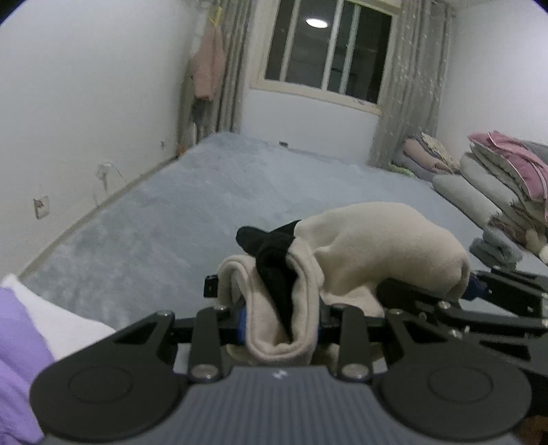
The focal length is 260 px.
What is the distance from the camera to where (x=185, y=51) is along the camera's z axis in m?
1.836

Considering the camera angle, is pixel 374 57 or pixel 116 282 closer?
pixel 116 282

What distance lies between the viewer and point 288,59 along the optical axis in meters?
2.233

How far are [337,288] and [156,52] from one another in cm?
209.6

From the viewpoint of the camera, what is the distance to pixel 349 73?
7.583 feet

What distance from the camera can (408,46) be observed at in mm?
1847

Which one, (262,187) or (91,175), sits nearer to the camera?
(262,187)

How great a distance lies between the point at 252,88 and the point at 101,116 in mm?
1610

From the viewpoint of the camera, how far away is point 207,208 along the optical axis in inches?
22.08

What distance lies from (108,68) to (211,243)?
1370mm

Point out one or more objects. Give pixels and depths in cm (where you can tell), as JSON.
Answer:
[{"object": "pink garment", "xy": [207, 68], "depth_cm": 181.7}, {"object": "pale blue-grey carpet", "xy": [206, 192], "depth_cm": 64.4}, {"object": "cream fleece garment", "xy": [360, 246]}]

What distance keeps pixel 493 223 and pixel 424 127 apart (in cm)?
193.0

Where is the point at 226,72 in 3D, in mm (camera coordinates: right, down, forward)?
(-515, -1540, 2019)

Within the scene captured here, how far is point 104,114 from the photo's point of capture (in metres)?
1.080

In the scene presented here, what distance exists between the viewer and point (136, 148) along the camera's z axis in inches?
61.76

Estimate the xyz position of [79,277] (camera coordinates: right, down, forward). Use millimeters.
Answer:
(-286, 60, 277)

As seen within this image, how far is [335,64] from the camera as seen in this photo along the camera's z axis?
2263 mm

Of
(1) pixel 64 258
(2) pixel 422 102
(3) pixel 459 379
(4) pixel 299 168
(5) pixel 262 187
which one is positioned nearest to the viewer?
(3) pixel 459 379
